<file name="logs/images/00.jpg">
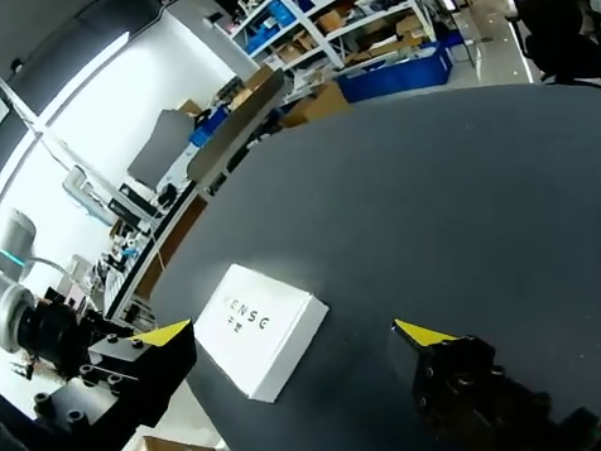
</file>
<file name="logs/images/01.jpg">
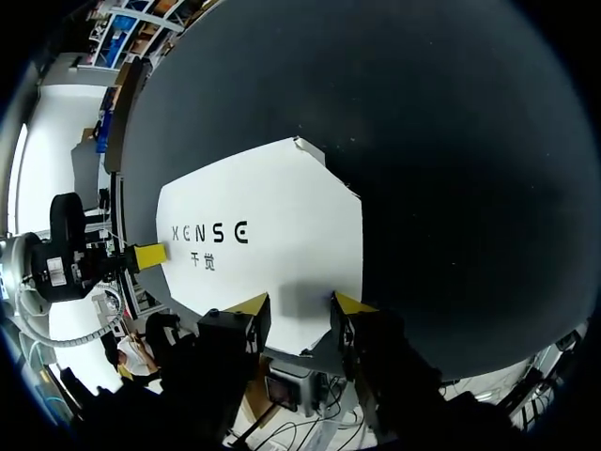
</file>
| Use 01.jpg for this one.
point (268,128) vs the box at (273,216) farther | Point (268,128). |
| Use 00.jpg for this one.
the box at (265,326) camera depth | 29.9 cm. |
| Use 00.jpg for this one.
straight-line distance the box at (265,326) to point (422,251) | 20.1 cm. |
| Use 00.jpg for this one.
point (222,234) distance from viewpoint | 64.1 cm. |
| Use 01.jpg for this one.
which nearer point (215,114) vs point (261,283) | Point (261,283). |
